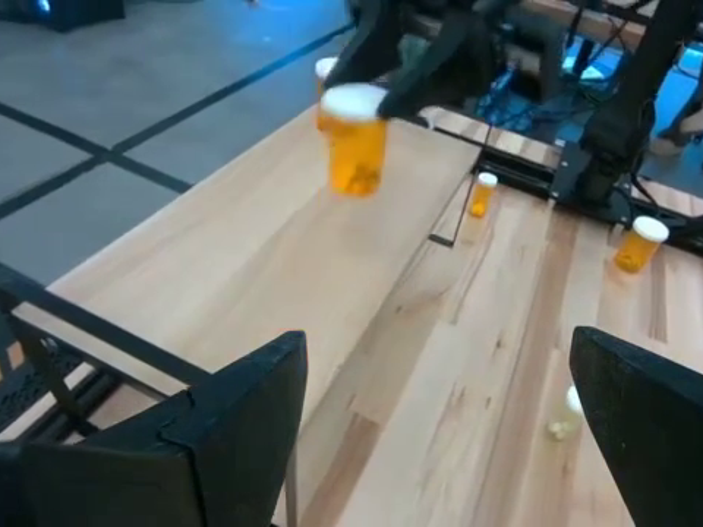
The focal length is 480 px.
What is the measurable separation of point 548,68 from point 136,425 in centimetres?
30.0

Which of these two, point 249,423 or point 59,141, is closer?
point 249,423

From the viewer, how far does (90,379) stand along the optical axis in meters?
0.418

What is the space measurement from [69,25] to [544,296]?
137.15 inches

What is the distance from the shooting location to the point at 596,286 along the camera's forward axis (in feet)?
1.972

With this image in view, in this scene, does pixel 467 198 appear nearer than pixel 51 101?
Yes

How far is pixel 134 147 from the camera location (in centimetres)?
222.8

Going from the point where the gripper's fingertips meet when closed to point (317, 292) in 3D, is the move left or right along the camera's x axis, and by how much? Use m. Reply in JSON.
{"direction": "left", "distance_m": 0.044}

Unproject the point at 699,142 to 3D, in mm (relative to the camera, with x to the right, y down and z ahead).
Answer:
(2340, -817, 2973)

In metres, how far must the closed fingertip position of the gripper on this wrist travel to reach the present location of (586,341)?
0.032

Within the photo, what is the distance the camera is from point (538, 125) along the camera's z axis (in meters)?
2.576

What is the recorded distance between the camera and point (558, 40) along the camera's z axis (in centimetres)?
27.1

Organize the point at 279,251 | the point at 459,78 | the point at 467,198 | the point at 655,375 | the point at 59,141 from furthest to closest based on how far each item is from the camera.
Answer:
the point at 59,141 → the point at 467,198 → the point at 279,251 → the point at 459,78 → the point at 655,375

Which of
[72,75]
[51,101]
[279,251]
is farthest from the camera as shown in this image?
[72,75]

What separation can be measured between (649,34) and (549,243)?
0.291 m

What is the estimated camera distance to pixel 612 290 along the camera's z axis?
597 millimetres

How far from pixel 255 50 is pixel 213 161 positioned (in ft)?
4.360

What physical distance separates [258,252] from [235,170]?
11.2 centimetres

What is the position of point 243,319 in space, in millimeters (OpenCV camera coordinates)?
(-70, 37, 321)

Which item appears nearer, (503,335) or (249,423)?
(249,423)

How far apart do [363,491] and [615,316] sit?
384 mm

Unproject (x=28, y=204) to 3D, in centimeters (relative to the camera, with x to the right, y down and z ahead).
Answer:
(-120.5, -22.2, 188.7)

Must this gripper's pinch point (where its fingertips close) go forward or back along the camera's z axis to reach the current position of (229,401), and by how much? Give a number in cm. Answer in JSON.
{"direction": "back", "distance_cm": 3.6}

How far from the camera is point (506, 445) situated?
428mm

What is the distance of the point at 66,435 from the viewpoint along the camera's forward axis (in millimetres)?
403

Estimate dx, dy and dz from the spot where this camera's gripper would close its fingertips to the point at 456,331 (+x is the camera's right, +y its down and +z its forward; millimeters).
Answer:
(97, 56, 415)

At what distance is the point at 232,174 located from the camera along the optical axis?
17.23 inches
